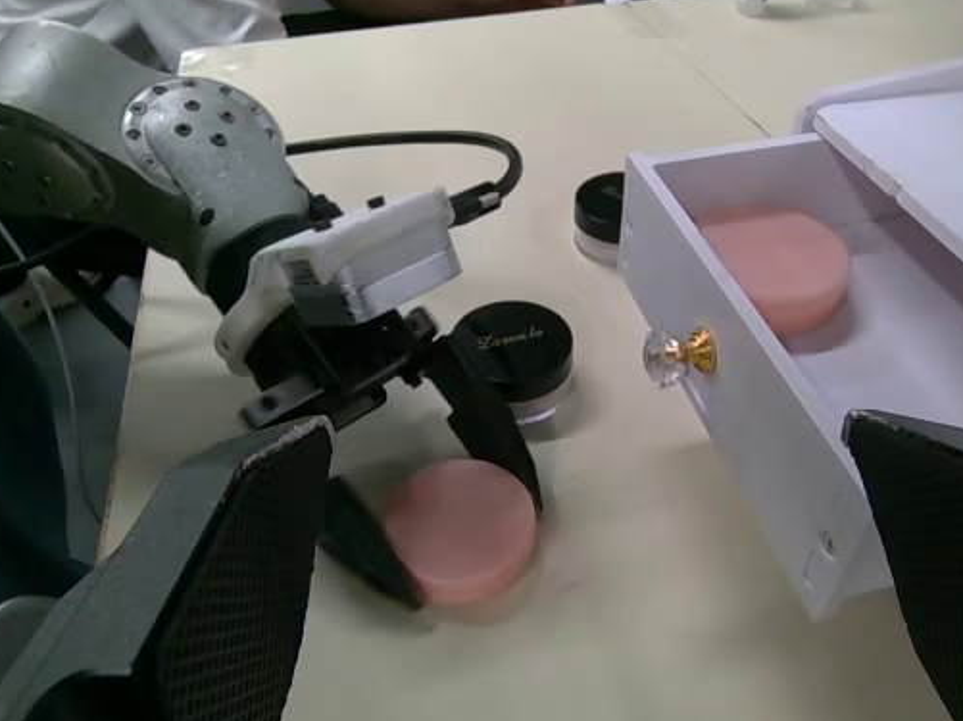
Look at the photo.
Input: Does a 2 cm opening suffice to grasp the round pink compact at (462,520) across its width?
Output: no
